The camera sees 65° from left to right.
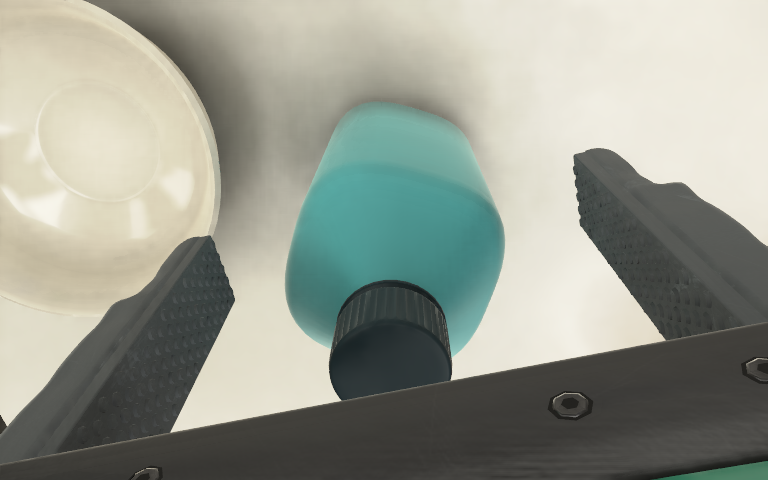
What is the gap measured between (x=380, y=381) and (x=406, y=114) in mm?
132

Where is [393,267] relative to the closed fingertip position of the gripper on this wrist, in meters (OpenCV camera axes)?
(-0.001, 0.010, -0.033)

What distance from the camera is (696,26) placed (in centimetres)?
24.5

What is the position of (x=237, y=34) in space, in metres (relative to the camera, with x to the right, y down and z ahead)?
(-0.061, -0.085, 0.251)

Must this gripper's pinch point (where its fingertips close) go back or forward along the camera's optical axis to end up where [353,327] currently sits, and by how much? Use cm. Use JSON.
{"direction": "back", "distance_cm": 5.2}

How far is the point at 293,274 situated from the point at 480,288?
0.054m

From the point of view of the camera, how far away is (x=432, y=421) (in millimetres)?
69

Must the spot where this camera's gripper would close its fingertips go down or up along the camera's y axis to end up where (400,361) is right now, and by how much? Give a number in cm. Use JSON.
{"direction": "down", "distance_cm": 3.0}

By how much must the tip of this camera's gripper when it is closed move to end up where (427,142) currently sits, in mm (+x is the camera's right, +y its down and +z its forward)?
(12, -30, 21)

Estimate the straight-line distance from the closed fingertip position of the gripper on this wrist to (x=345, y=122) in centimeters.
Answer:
6.7

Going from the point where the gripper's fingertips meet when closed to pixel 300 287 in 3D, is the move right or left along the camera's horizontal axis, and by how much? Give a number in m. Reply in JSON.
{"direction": "left", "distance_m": 0.027}

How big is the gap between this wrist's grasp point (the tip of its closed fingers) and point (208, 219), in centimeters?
8.6

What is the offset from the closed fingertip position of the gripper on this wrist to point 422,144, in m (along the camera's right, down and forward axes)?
(0.010, -0.029, 0.016)

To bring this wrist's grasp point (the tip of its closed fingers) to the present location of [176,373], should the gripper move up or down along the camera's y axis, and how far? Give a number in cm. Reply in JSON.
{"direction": "down", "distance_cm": 3.5}

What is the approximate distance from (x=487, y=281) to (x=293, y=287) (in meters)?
0.056

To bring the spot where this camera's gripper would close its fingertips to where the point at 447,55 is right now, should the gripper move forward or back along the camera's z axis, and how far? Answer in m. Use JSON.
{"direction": "forward", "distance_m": 0.066}

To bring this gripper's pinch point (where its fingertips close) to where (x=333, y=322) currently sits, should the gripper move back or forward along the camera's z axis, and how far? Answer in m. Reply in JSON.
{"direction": "back", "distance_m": 0.026}

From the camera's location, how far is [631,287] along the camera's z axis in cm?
14.1

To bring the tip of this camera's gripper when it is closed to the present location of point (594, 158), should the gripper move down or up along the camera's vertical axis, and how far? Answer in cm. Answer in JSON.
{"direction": "up", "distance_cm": 1.9}

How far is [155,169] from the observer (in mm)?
267
